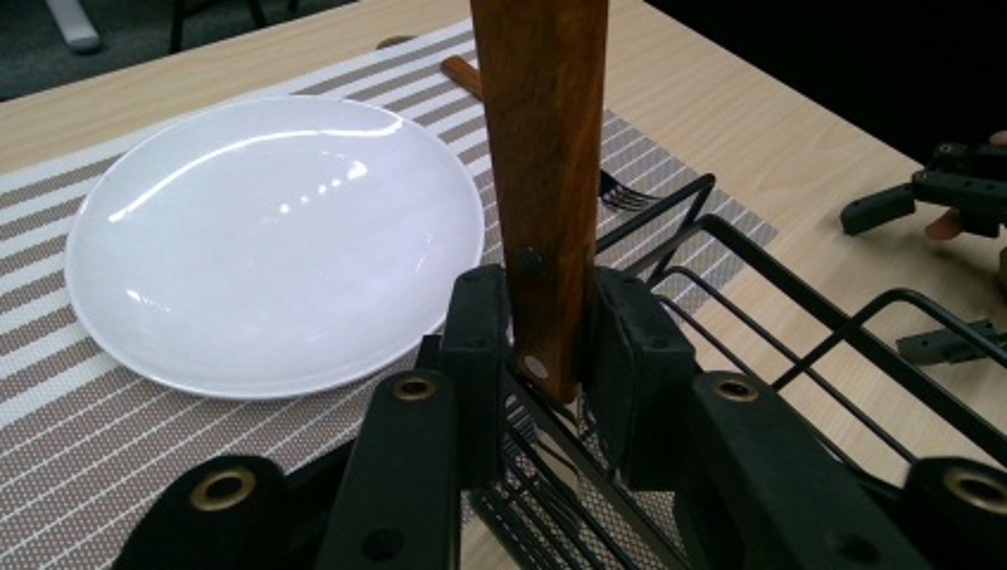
**Confirm or deny: the white plate at column 274, row 243 is wider than 50 centimeters.
[A] No
[B] Yes**
[A]

**How far into the scene is the white plate at column 274, row 243, counting from the camera?
[A] 54.8 centimeters
[B] 27.2 centimeters**
[B]

